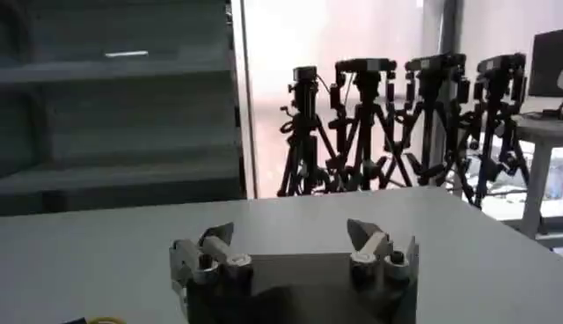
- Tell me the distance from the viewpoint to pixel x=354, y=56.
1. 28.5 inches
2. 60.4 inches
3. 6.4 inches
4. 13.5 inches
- 2. 60.4 inches
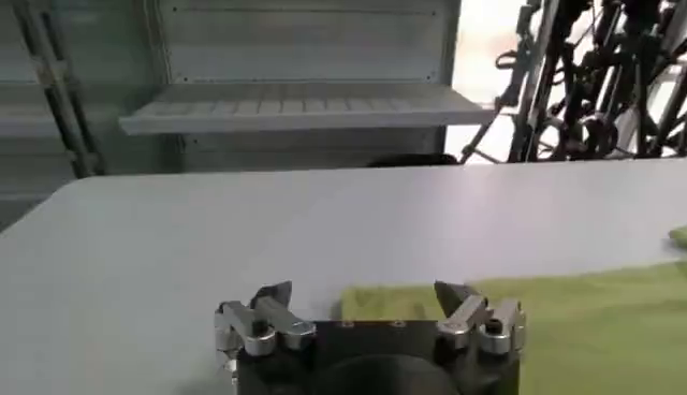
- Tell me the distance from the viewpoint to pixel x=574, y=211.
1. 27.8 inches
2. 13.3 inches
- 2. 13.3 inches
